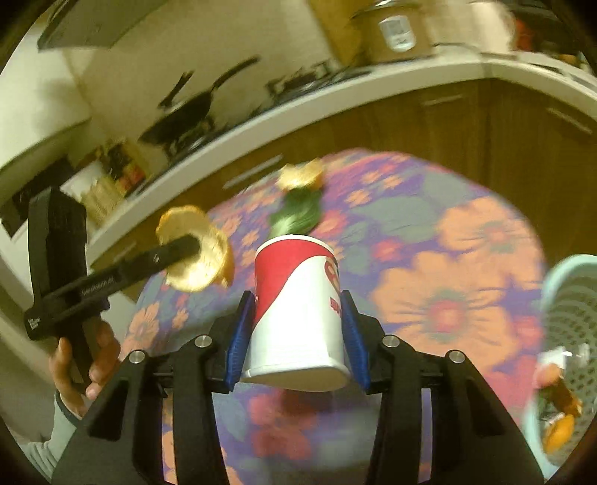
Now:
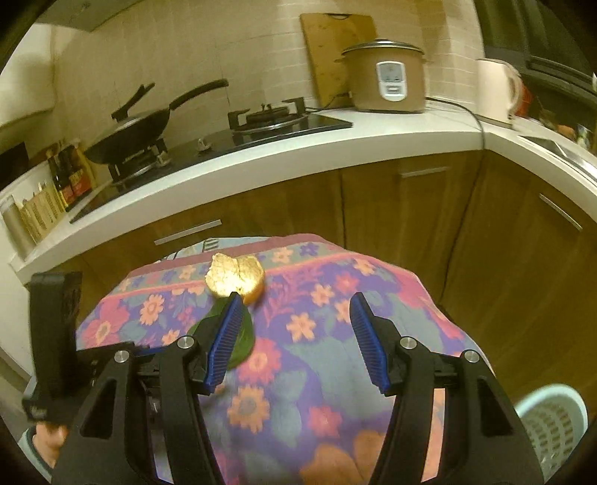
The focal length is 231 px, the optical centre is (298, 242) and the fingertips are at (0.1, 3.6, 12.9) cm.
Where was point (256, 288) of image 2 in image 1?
[319, 180]
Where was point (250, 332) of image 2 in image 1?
[319, 209]
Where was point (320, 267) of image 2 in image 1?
[366, 163]
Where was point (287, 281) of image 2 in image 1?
[343, 176]
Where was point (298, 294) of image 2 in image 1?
[352, 181]
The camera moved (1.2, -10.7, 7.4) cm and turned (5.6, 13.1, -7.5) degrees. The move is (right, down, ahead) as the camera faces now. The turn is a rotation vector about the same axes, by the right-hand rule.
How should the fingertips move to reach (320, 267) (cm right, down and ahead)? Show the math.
Same point in image 1: (366, 163)
Lens distortion: too large to triangulate
Estimated depth ≈ 27.9 cm
Right of the camera = (x - centre x) · depth / focal length = (320 - 298) · 27.9 / 231 = 2.7 cm
Down from the camera = (y - centre y) · depth / focal length = (267 - 242) · 27.9 / 231 = 3.0 cm
Offset = (right, down, depth) - fingertips = (2.7, 3.0, 27.9) - (0.1, 3.6, 12.9) = (2.6, -0.6, 15.0) cm
Between the fingers? no
